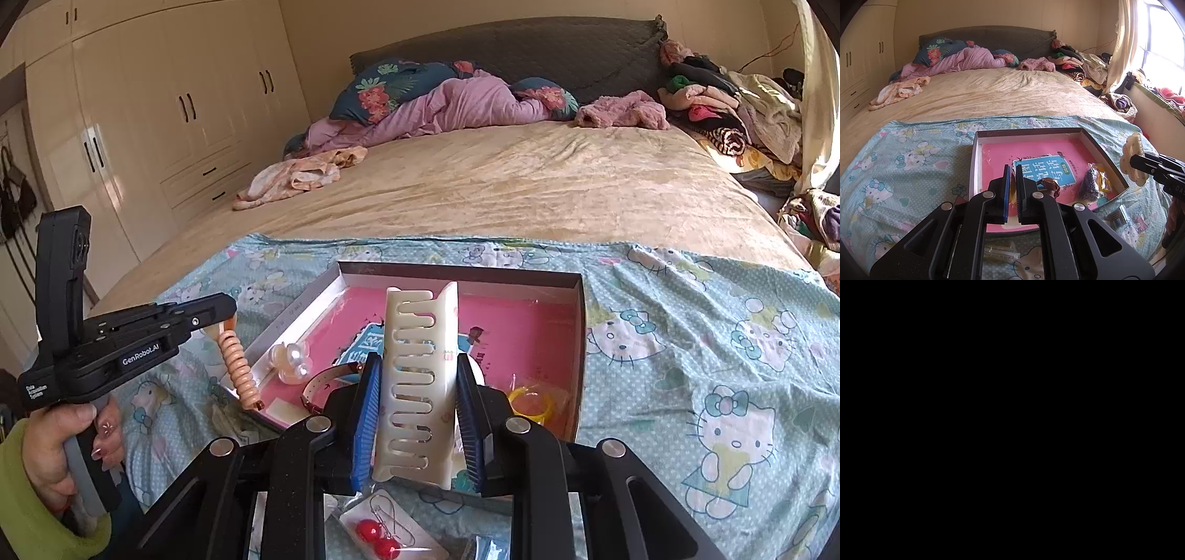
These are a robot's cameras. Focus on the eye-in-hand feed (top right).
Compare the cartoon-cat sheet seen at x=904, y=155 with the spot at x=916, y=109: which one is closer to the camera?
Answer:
It's the cartoon-cat sheet seen at x=904, y=155.
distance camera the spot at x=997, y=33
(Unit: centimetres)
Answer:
146.0 centimetres.
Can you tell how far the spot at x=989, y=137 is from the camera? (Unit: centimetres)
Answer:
Somewhere near 31.7 centimetres.
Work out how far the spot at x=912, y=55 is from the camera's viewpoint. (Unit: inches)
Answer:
I'd estimate 58.4 inches.
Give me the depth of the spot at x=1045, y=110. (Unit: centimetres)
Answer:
It's about 50.6 centimetres away.
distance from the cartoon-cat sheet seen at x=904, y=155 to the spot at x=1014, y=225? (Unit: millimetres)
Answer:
Estimated: 306 millimetres.
